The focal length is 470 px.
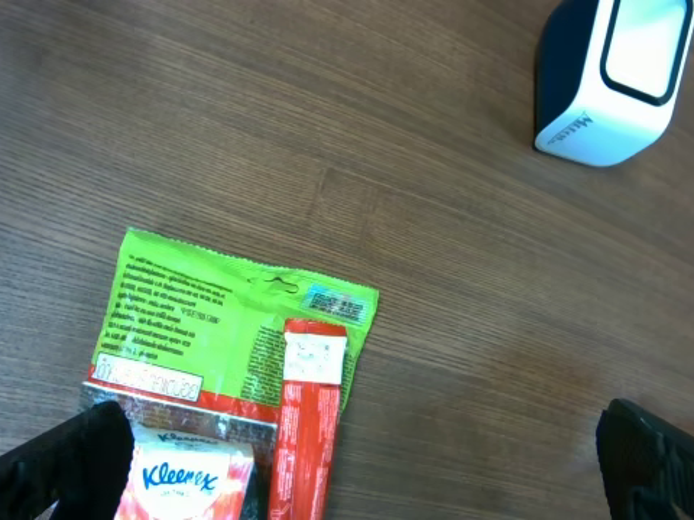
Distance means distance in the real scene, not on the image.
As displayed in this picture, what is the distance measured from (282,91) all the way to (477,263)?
0.174 metres

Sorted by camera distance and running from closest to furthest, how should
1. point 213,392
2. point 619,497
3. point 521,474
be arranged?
1. point 619,497
2. point 213,392
3. point 521,474

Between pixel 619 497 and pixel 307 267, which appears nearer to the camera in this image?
pixel 619 497

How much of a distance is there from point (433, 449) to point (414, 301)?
9.3cm

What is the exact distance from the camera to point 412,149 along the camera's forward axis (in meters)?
0.324

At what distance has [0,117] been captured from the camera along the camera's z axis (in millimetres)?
243

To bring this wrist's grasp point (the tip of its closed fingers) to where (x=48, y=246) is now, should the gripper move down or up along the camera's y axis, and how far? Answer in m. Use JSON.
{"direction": "up", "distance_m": 0.041}

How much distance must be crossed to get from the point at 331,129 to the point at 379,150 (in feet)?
0.115

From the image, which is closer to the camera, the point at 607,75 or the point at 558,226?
the point at 607,75

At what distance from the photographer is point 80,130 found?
25.5cm

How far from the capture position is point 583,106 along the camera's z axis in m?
0.314

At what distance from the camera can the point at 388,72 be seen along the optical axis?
0.329 m

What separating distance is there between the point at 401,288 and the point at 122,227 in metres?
0.165

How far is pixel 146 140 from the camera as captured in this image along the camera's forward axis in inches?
10.44

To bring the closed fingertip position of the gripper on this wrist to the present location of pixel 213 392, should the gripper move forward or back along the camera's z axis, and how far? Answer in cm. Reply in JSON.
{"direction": "forward", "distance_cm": 13.5}

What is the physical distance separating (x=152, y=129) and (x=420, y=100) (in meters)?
0.179

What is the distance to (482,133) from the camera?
1.141 feet

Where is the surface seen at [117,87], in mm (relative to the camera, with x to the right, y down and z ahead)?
(-127, -96, 265)

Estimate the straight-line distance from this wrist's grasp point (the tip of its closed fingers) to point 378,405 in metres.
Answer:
0.195

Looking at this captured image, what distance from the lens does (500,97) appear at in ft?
1.185

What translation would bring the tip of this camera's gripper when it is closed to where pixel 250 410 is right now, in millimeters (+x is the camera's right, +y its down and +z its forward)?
(-51, 41, 140)

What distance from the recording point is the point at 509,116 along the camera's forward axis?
36.0 centimetres

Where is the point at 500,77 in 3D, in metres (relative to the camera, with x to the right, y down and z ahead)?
(0.122, -0.145, 0.365)

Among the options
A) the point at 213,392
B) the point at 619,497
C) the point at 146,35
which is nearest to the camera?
the point at 619,497

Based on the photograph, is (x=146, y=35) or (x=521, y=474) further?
(x=521, y=474)

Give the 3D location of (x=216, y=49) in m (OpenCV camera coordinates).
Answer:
(-0.079, -0.128, 0.289)

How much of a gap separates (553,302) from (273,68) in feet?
0.838
